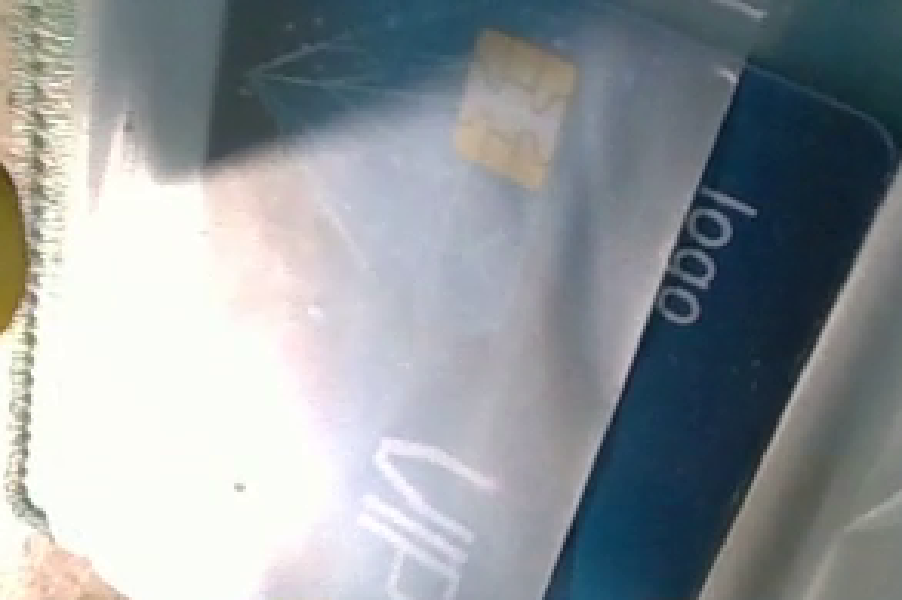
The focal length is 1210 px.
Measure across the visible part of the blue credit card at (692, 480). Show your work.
True span ≈ 1.1 cm
Opposite edges: (606, 446), (740, 499)
Span in the image = √((740 − 606)² + (499 − 446)²) = 144 px
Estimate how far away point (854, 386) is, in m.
0.09
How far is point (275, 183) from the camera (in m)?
0.11
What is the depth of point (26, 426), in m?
0.15
